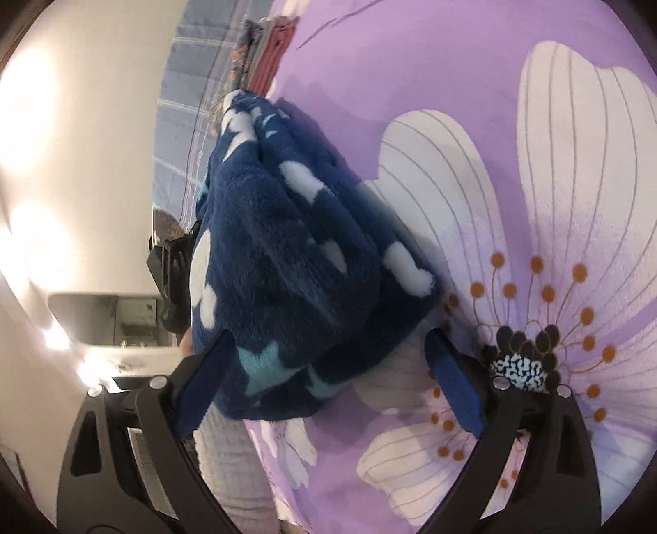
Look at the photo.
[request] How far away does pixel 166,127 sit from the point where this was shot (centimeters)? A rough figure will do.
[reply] The camera is 89 centimeters from pixel 166,127.
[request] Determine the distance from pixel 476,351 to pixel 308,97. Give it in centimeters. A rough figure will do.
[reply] Roughly 24 centimeters.
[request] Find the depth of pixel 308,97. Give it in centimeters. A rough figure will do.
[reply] 21 centimeters or so.
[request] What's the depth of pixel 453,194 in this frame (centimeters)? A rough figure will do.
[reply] Approximately 10 centimeters.
